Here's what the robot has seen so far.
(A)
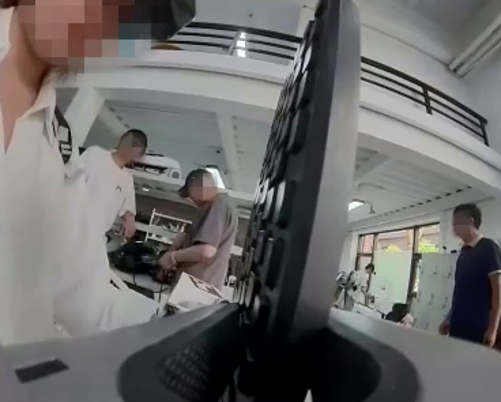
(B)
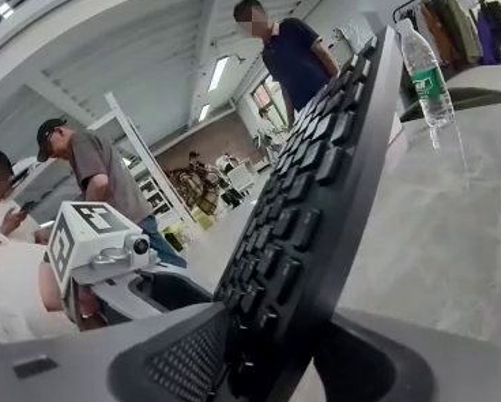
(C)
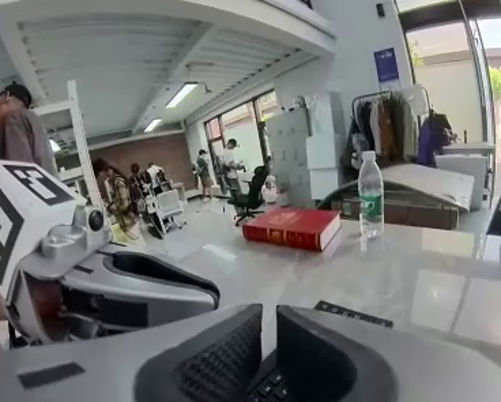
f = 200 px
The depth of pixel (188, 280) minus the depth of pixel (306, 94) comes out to -319.3cm.
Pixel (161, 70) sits 292.5cm from the camera.
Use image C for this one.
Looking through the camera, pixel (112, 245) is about 17.3cm away.
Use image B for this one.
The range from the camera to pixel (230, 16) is 242.7cm.
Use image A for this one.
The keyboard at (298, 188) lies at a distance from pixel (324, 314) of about 4.9cm.
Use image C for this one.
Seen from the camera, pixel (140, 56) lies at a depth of 238.0cm.
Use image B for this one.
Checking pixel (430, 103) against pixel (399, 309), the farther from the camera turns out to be pixel (430, 103).
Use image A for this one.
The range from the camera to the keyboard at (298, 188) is 7.4cm.
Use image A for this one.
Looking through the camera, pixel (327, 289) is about 6.9cm away.
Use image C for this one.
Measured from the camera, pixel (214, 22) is 172.6cm away.
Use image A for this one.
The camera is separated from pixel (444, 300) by 203.2cm.
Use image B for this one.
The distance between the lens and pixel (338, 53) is 249.6cm.
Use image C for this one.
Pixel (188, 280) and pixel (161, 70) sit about 380.4cm from each other.
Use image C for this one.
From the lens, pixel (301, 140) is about 327.9cm away.
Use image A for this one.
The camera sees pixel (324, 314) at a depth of 6.9cm.
